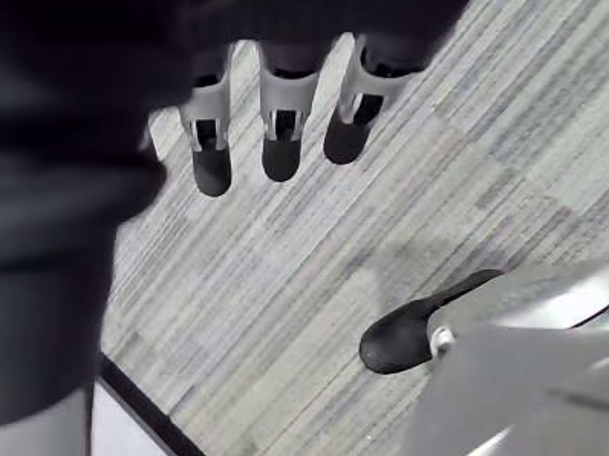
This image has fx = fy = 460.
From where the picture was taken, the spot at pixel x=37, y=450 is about 5.3 cm away.
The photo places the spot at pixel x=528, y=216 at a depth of 58.4 cm.
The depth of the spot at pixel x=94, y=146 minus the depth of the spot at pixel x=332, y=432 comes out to -56.7 cm.
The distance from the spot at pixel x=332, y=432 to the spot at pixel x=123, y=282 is 39.2 cm.
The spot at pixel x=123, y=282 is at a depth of 70.8 cm.
